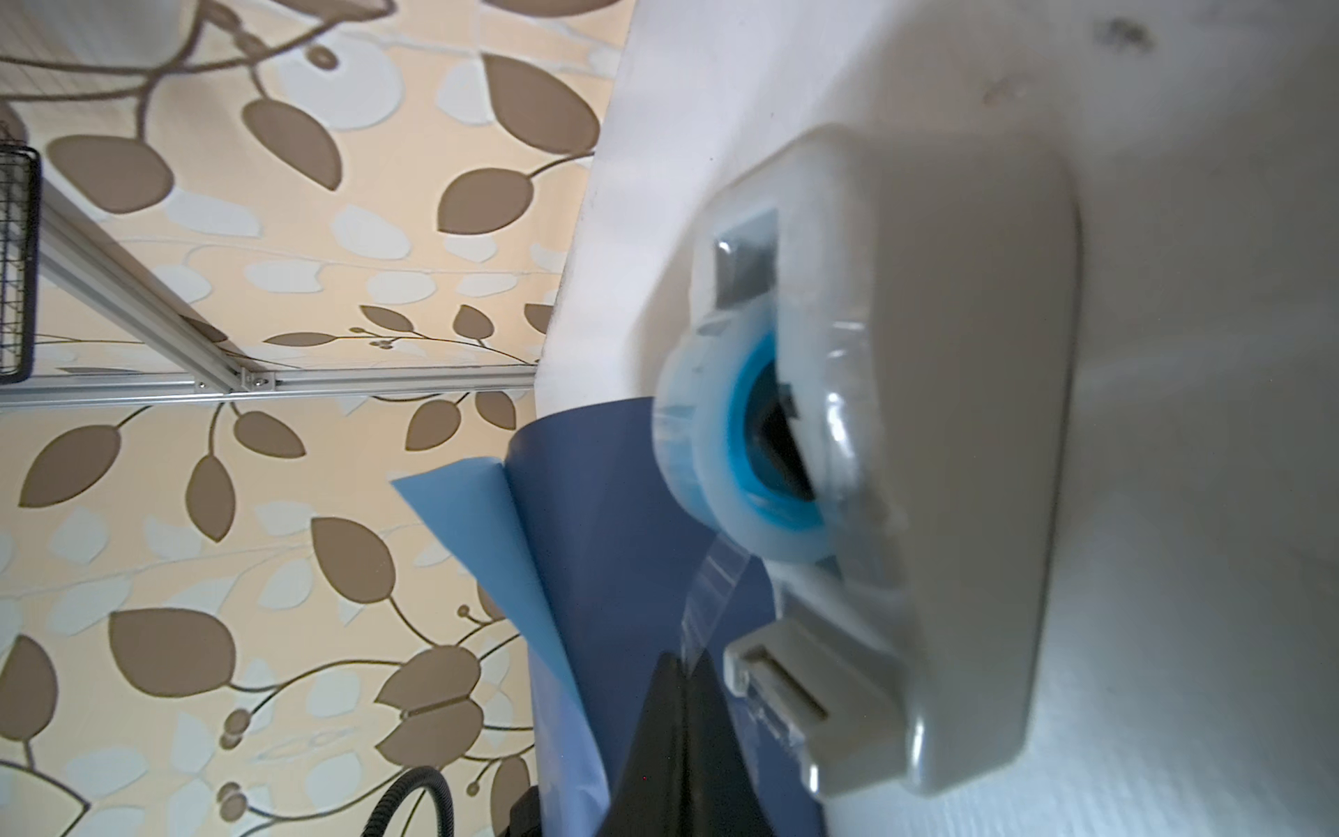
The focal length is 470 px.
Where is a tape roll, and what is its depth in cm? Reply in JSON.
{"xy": [722, 480], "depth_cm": 8.0}
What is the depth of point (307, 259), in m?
0.481
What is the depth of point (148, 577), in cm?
62.1
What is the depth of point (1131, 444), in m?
0.076
